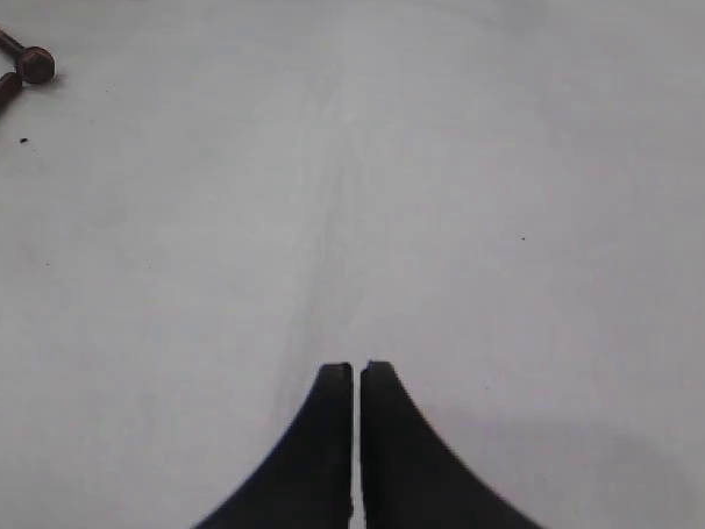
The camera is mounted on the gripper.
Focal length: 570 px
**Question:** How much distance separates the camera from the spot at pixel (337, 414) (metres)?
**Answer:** Somewhere near 0.096 m.

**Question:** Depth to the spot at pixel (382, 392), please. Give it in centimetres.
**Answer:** The camera is 10.4 cm from the spot at pixel (382, 392).

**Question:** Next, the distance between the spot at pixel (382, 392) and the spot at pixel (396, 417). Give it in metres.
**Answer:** Roughly 0.010 m.

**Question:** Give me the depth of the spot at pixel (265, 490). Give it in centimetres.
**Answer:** It's 7.6 cm away.

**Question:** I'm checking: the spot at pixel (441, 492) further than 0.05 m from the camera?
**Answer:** yes

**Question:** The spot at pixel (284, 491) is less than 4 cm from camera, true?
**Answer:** no

